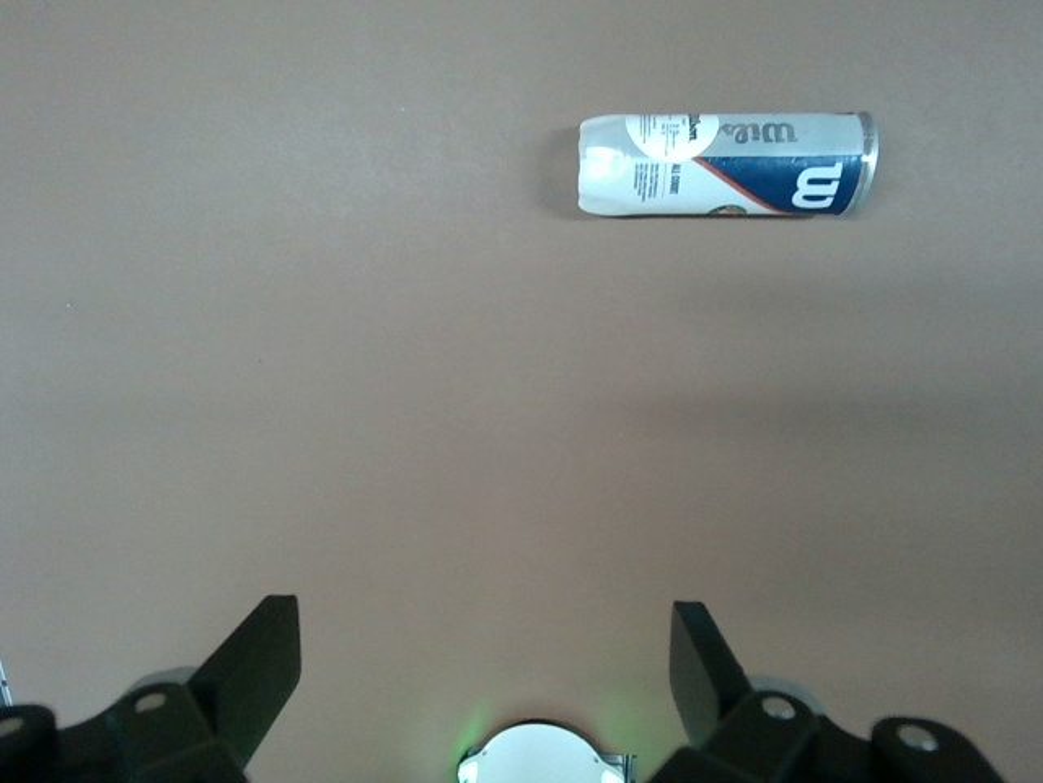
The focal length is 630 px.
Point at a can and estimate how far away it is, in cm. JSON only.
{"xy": [646, 163], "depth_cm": 47.0}
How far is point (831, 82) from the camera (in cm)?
50.8
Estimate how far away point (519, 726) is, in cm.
70.6
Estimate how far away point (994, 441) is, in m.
0.577
